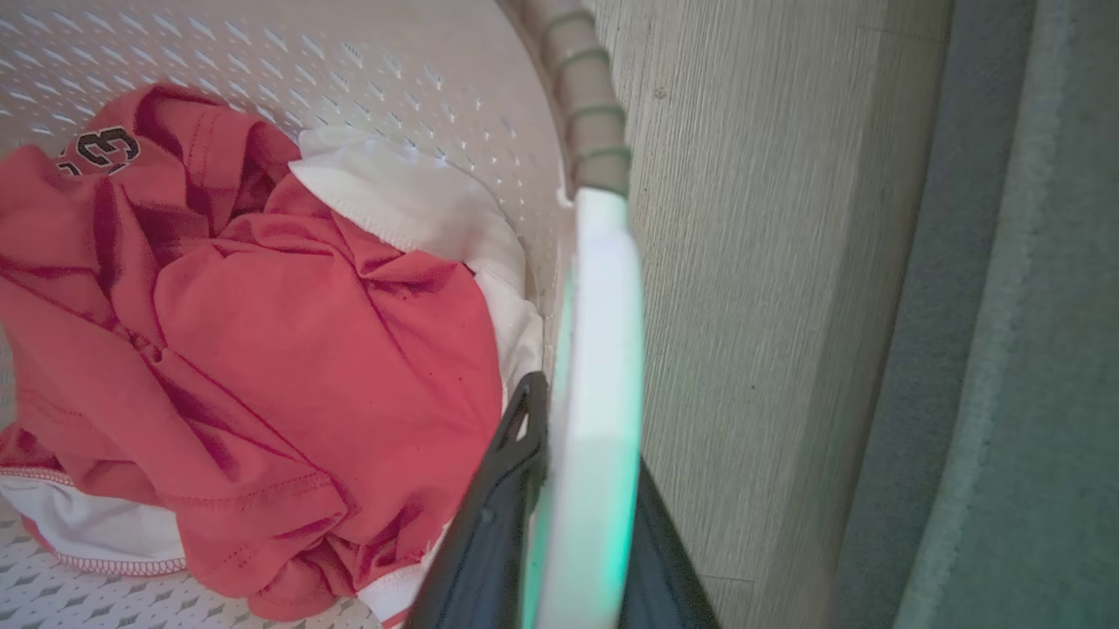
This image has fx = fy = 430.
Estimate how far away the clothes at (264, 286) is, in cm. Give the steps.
Physical size ≈ 17.7 cm
Edges: (188, 570), (306, 131)
Apparent size = √((306 - 188)² + (570 - 131)²) = 455 px
Depth = focal length · physical size / apparent size = 430 · 17.7 / 455 = 16.7 cm
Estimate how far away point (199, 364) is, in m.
0.168
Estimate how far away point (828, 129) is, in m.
0.220
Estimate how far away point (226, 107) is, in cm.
17.2
